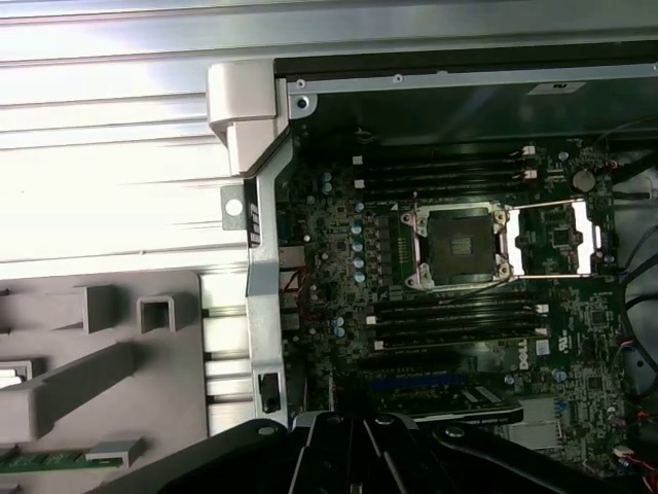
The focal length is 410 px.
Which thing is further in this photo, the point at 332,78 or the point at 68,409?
the point at 68,409

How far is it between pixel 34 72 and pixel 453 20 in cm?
38.8

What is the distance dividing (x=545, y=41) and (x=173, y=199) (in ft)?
1.223

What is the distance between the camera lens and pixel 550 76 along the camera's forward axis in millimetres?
211

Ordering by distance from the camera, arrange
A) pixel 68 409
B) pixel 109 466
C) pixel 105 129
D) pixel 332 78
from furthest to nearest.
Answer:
1. pixel 105 129
2. pixel 109 466
3. pixel 68 409
4. pixel 332 78

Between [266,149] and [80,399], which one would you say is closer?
[266,149]

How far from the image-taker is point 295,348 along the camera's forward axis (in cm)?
34.9

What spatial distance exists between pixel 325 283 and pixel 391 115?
150 mm

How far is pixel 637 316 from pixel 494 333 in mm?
147

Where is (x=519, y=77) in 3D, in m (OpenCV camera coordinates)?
(0.101, -0.093, 0.212)

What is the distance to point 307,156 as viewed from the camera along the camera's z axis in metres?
0.355

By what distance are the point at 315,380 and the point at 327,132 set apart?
20.7 cm

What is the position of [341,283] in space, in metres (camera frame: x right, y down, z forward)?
(0.013, 0.025, 0.356)

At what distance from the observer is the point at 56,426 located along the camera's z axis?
361 millimetres

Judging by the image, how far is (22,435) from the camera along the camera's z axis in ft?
0.735

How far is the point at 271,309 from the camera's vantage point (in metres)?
0.203

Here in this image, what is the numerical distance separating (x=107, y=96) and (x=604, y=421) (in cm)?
53.8

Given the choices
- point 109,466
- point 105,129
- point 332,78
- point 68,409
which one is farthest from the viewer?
point 105,129

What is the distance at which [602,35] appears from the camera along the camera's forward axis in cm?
37.4

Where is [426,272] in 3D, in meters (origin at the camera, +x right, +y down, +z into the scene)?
(0.086, 0.015, 0.354)

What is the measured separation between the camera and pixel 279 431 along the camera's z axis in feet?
0.349

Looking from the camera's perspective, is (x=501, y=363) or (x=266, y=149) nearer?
(x=266, y=149)

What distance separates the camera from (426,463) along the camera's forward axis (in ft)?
0.292
